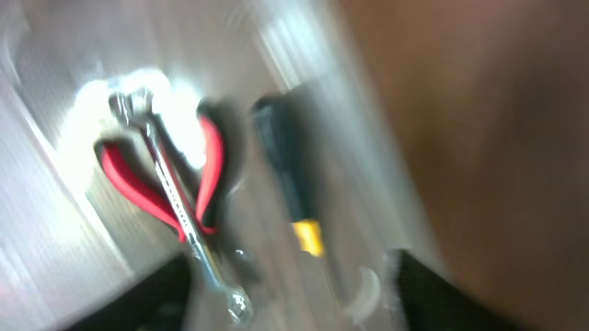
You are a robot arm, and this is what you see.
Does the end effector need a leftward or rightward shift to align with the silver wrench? left
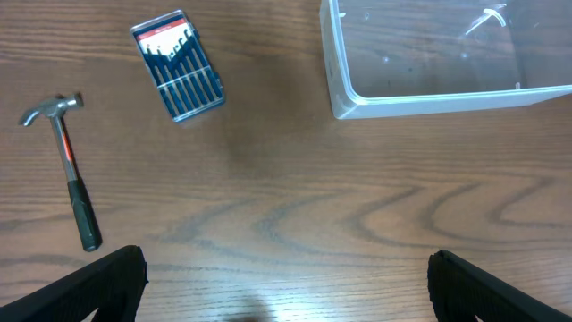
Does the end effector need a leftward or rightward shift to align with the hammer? left
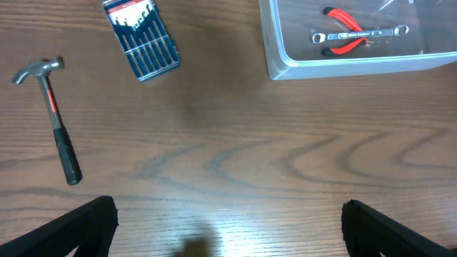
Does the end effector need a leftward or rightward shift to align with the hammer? left
